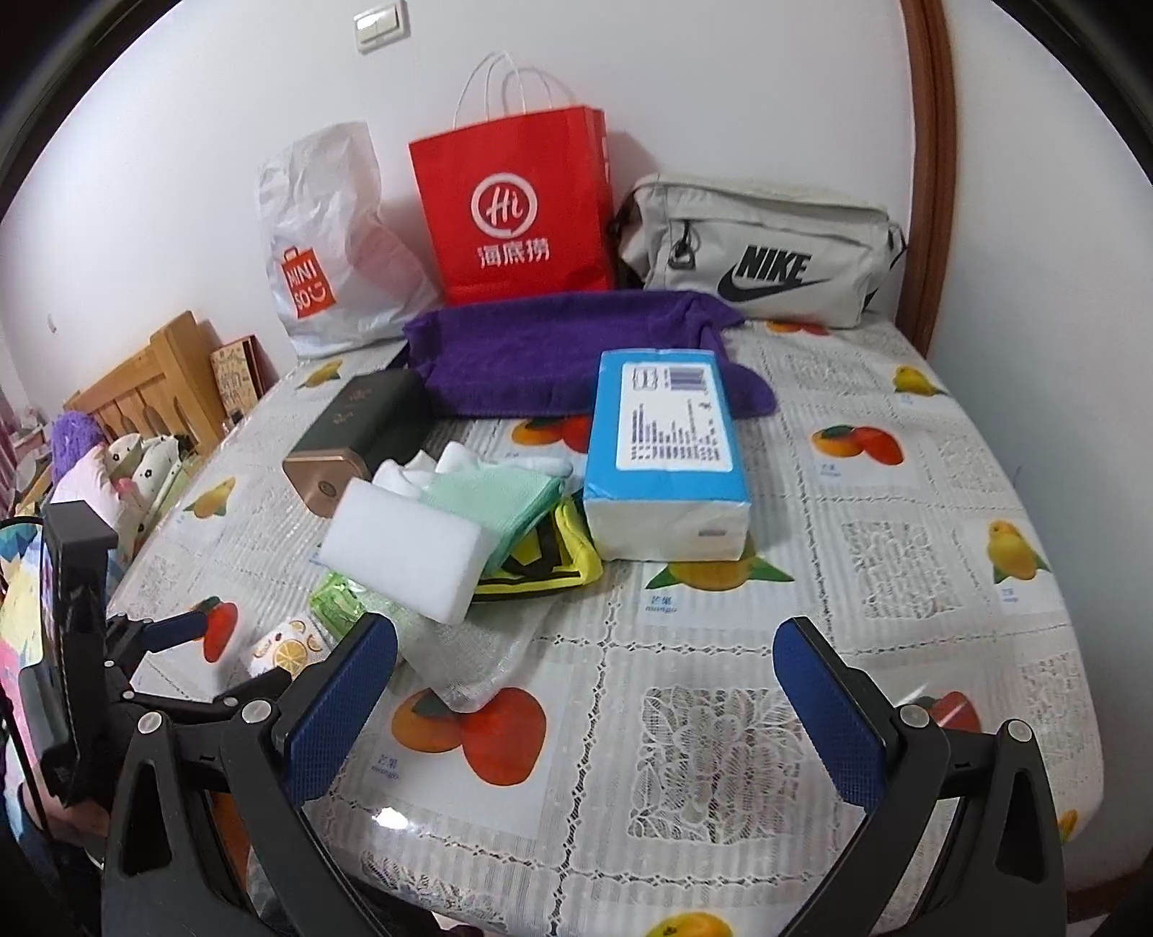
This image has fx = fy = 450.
Does the tissue pack @ 666,492 stretch wider than 4.9 cm? Answer yes or no.
Answer:
Yes
When you look at this picture and think about how far things are from the camera, which would you say is nearer, the white sponge block or the grey Nike bag @ 778,251?
Answer:
The white sponge block
Depth to the red paper bag @ 514,193, please. Give it in cm.
Answer:
About 44.1 cm
how far away is the Miniso plastic bag @ 346,284 from the camera in this shot
Give it in cm.
Answer:
About 46.3 cm
